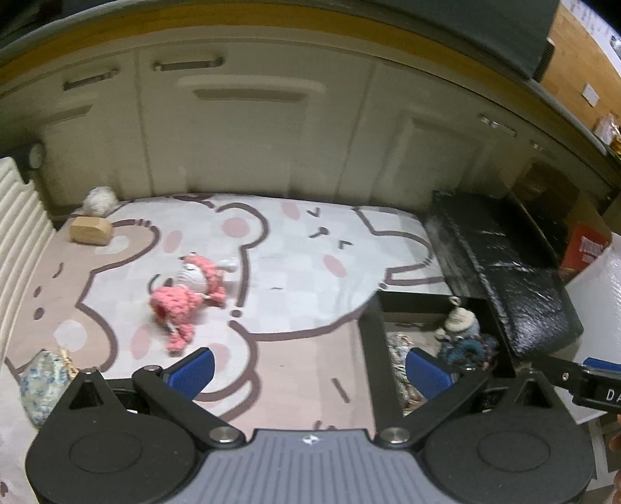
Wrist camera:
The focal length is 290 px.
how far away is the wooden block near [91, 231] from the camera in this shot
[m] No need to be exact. Close to 0.34 meters.
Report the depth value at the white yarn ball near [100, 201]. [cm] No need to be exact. Estimated at 36 centimeters.
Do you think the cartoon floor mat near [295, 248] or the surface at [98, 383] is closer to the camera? The surface at [98, 383].
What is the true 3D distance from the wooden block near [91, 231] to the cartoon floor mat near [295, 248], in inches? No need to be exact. Somewhere around 13 inches.
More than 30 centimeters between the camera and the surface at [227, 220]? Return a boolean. True
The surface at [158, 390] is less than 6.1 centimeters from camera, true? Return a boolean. False
